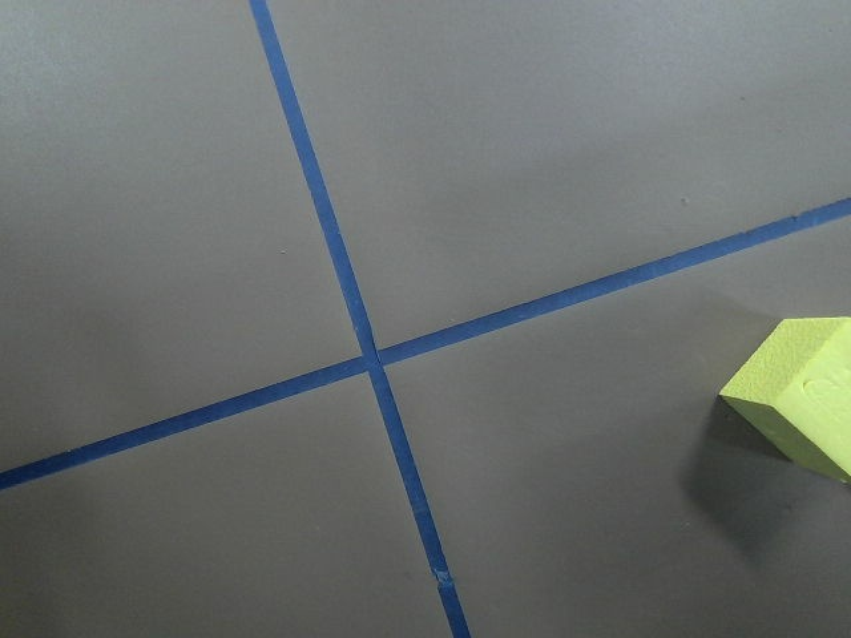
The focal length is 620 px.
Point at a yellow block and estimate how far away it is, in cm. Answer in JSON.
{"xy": [790, 388], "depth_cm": 30.6}
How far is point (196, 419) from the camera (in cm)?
36.7
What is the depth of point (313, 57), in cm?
37.1
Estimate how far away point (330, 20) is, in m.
0.371
